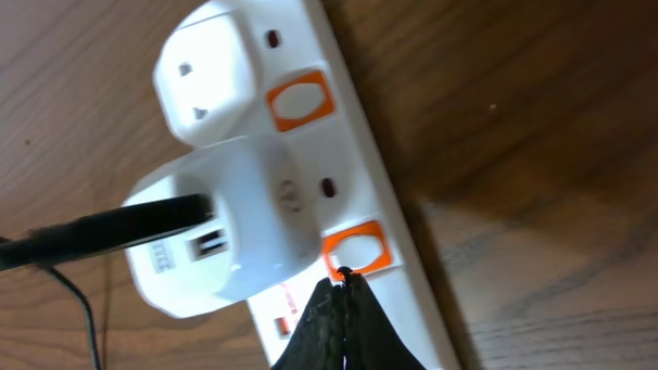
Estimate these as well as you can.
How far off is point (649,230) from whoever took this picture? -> 9.8 centimeters
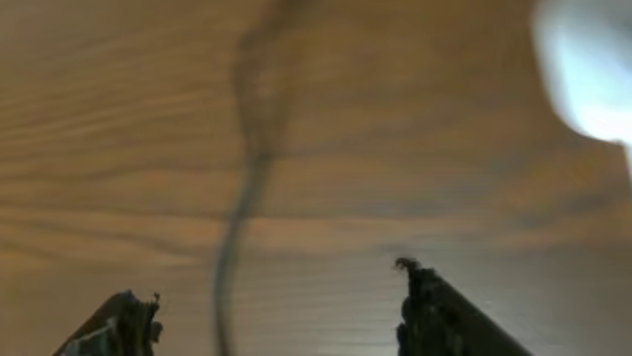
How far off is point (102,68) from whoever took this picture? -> 32.7 centimeters
